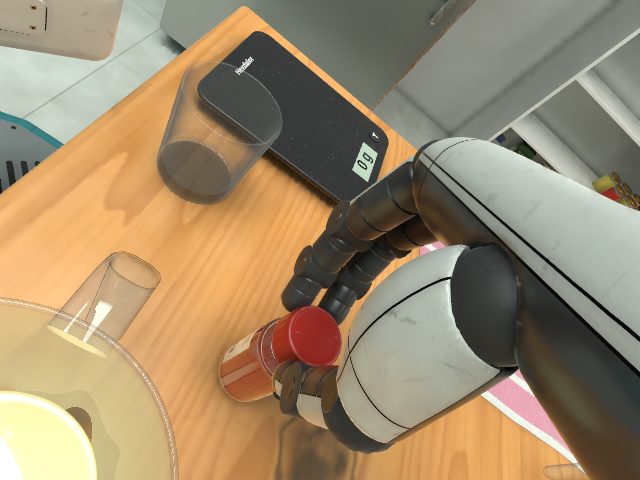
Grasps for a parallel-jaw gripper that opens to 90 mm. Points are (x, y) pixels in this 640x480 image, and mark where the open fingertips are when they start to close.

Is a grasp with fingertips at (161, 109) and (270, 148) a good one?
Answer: Yes

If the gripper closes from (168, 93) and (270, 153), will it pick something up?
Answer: Yes

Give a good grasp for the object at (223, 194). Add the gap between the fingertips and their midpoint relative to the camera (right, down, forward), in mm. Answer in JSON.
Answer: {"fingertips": [[167, 95], [269, 157]], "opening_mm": 90, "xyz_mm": [-80, -90, 319]}

